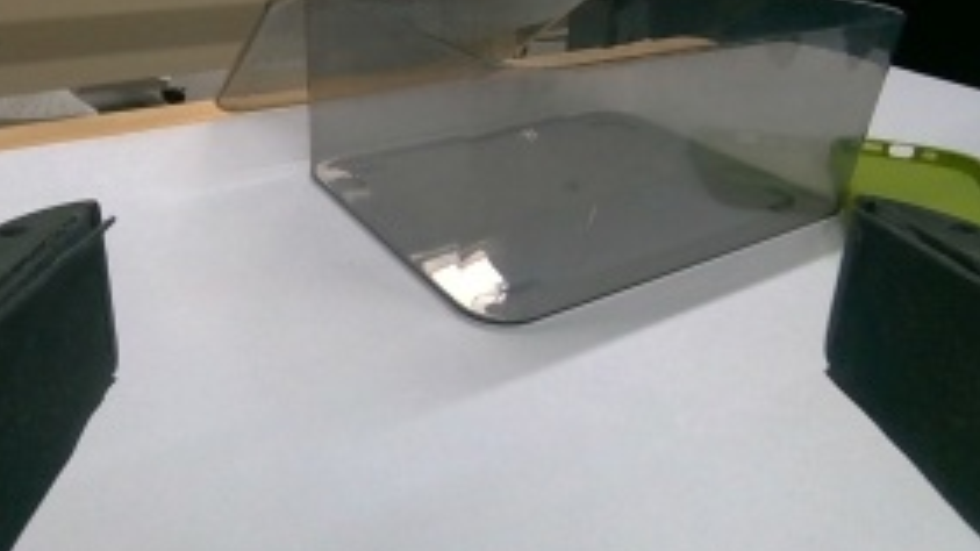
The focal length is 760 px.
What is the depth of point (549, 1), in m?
0.438
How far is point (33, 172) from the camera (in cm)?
38.1
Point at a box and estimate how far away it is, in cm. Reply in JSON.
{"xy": [591, 120], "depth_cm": 24.7}
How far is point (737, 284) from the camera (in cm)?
30.7
